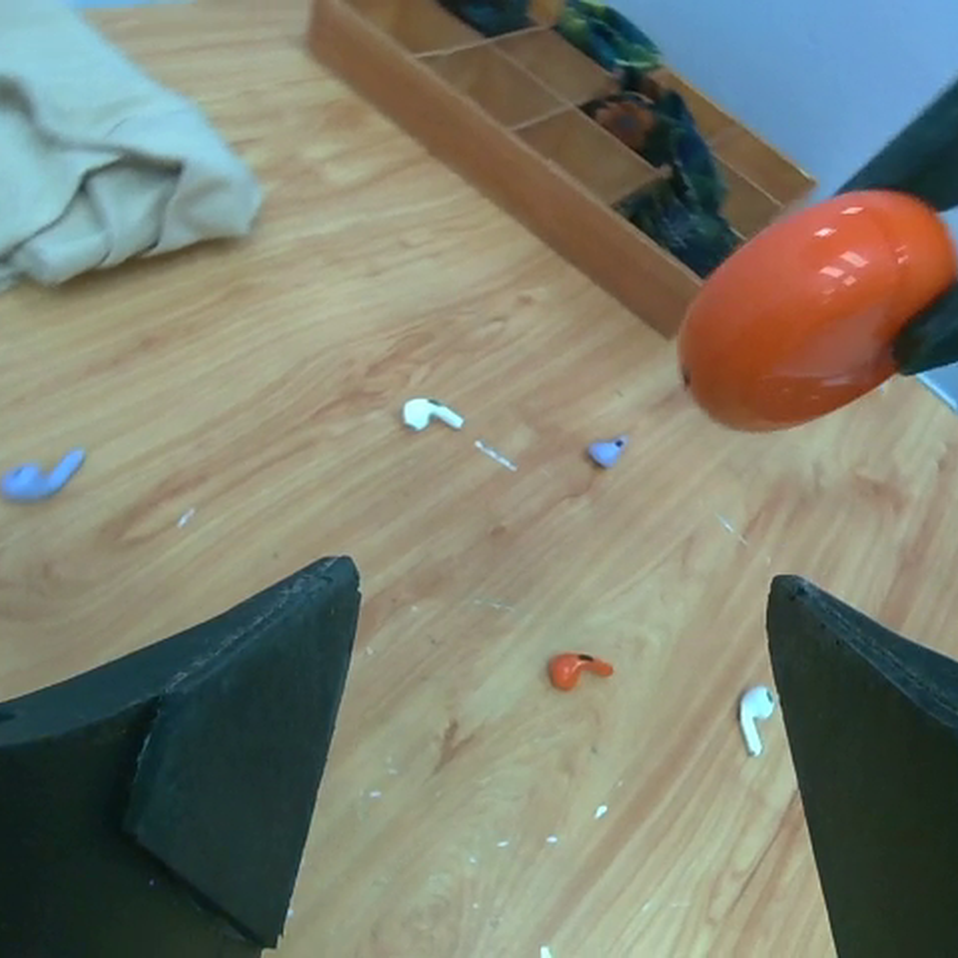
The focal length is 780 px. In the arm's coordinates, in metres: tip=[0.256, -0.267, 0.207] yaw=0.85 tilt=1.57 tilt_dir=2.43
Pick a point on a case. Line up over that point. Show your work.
Case: pixel (819, 310)
Spot straight below the gripper: (381, 847)
Offset right in the picture ≈ 0.018 m
Offset up in the picture ≈ 0.013 m
Picture right, in the arm's axes = (cos(yaw), sin(yaw)) = (cos(0.85), sin(0.85)) = (0.660, 0.751)
Picture up, in the arm's axes = (-sin(yaw), cos(yaw)) = (-0.751, 0.660)
Move = offset right * picture right + offset up * picture up = 0.018 * (0.660, 0.751) + 0.013 * (-0.751, 0.660) = (0.002, 0.022) m
New position = tip + move = (0.256, -0.267) + (0.002, 0.022) = (0.258, -0.245) m
Length of the move = sqrt(0.002^2 + 0.022^2) = 0.022 m
Lined up already (within 0.02 m)? 0.022 >= 0.02, so no
